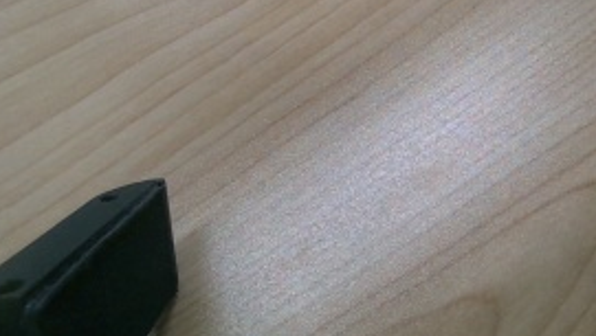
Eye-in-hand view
Q1. What is the true 3D distance from point (x=326, y=277) to point (x=113, y=5)? [meters]
A1. 0.098

Q2. is point (x=326, y=277) nearer to camera compared to point (x=113, y=5)
A2. yes

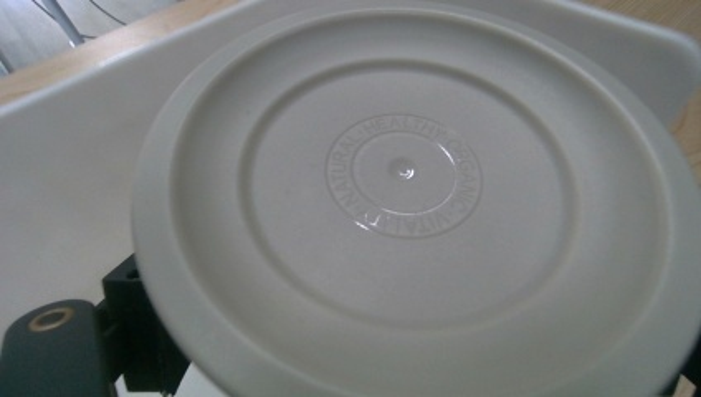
Q3. What is the true 3D distance from point (x=76, y=96) to point (x=88, y=232)? [meters]
A3. 0.050

Q4. is point (x=245, y=20) nearer to camera compared to point (x=53, y=30)
A4. yes

